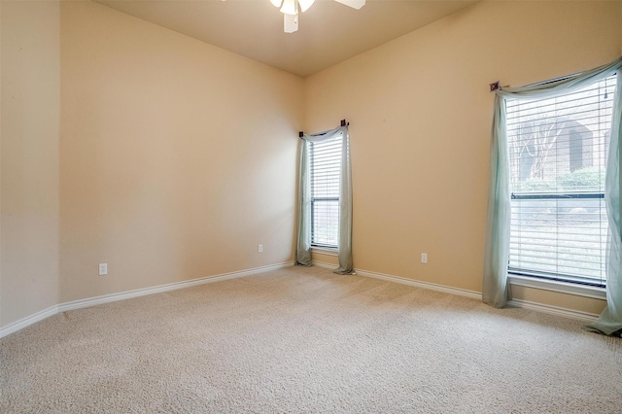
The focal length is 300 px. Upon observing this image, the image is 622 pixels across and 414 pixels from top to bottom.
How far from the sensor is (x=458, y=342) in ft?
7.11

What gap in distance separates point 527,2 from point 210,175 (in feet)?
12.3

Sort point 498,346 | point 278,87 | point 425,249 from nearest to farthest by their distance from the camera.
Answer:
point 498,346
point 425,249
point 278,87

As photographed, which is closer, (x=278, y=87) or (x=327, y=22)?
(x=327, y=22)

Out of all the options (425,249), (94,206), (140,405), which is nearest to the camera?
(140,405)

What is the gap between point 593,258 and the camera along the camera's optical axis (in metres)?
2.48

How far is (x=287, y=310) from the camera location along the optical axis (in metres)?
2.83

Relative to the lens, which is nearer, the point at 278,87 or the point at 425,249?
the point at 425,249

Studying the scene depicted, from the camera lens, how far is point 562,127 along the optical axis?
2621mm

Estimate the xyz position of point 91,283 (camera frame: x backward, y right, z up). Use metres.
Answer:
(-2.96, -2.16, -0.75)

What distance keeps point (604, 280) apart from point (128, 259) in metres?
4.39

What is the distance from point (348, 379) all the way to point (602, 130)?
2.77 metres

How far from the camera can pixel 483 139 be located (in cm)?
302

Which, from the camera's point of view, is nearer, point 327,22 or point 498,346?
point 498,346

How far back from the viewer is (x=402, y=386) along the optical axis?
1644 mm

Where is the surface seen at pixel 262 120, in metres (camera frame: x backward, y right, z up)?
(-4.39, -0.70, 1.27)

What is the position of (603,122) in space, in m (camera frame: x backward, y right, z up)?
(-2.43, 2.36, 0.68)

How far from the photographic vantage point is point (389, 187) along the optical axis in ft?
12.6

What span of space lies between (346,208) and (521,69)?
7.97 ft

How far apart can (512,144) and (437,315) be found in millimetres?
1773

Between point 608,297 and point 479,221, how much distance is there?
1.11m

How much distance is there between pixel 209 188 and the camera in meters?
3.84

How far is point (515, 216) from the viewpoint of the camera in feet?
9.43
